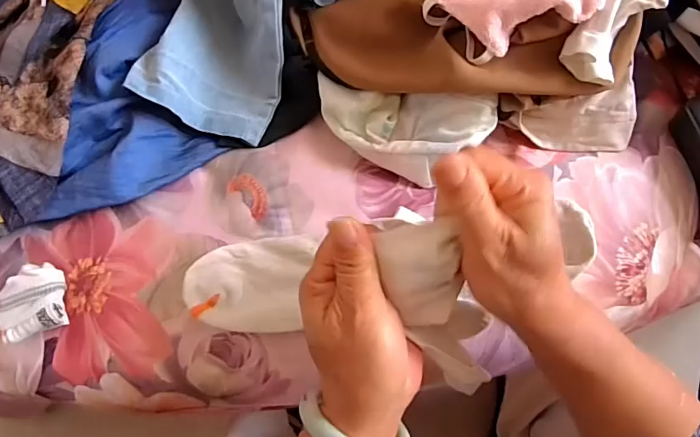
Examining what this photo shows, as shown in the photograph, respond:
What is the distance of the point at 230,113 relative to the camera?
43.6cm

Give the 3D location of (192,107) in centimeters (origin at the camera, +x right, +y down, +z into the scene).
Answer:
(-14.1, -9.7, 42.7)

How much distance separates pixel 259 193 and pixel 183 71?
12.6cm

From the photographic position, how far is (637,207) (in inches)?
14.84

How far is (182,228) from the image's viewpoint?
0.414 metres

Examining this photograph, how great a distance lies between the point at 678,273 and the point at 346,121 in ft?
1.048

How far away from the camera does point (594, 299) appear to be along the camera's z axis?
0.367 meters

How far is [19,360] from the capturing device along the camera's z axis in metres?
0.387

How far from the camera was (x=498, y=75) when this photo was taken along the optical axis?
1.134ft

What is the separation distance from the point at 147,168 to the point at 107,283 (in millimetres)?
110

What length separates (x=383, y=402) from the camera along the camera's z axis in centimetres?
27.7

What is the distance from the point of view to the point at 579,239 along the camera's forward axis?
1.208ft

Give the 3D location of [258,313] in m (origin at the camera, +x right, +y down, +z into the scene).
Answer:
(-0.067, 0.072, 0.367)

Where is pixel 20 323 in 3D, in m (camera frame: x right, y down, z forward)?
(-0.285, 0.106, 0.368)

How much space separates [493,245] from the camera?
24.8cm
